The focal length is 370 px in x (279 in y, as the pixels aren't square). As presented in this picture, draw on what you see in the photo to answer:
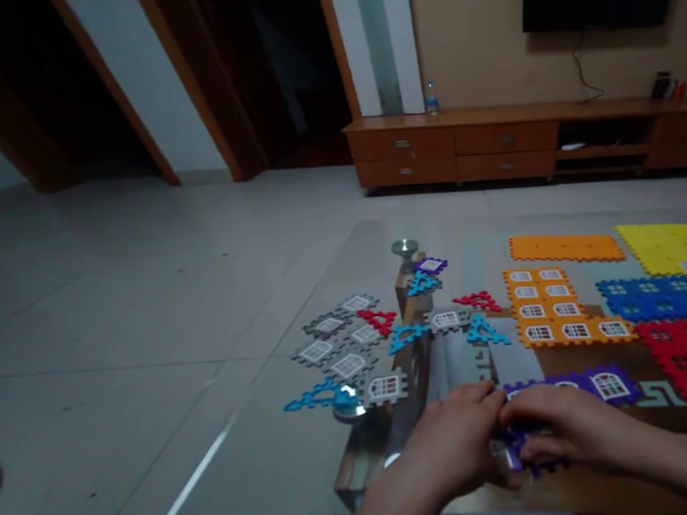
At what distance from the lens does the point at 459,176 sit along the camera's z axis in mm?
1865

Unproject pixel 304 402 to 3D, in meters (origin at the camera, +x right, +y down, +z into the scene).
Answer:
(-0.033, 0.207, 0.473)

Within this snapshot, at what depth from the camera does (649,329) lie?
0.400 m

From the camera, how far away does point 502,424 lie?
33.4 cm

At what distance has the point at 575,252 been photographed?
22.65 inches

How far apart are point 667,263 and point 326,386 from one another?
557mm

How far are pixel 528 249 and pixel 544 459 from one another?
421 millimetres

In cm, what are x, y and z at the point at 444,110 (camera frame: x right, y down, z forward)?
(53.2, -108.0, 188.7)

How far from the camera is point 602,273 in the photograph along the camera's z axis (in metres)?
0.514

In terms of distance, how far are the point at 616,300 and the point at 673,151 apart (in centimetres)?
179.0

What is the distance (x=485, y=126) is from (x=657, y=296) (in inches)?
60.34

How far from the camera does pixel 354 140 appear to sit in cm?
174.6

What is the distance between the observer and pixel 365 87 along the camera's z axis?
74.66 inches

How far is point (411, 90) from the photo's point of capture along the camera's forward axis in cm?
182.3

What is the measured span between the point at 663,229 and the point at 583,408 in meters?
0.551

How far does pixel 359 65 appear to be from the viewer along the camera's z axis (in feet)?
5.962

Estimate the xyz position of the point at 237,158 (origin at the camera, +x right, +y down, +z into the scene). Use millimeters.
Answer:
(-669, -885, 2715)
